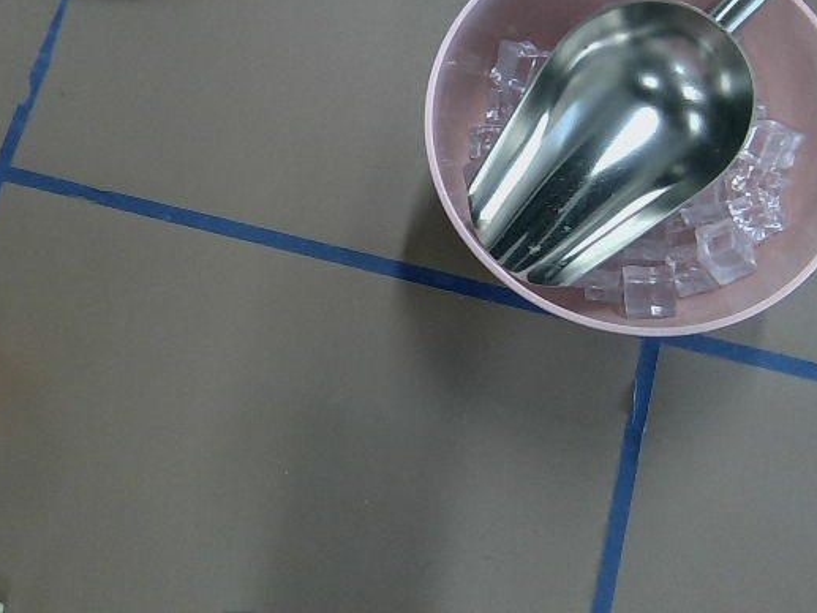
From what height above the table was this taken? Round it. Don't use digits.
Forty-two centimetres.
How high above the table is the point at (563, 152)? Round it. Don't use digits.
Eight centimetres.
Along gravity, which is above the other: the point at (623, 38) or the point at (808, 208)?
The point at (623, 38).
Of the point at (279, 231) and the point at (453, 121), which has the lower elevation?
The point at (279, 231).
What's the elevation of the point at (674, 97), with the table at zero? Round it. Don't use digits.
Nine centimetres.
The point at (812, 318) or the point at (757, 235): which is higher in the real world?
The point at (757, 235).
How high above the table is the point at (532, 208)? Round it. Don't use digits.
Seven centimetres.
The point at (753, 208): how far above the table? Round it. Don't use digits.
Five centimetres.
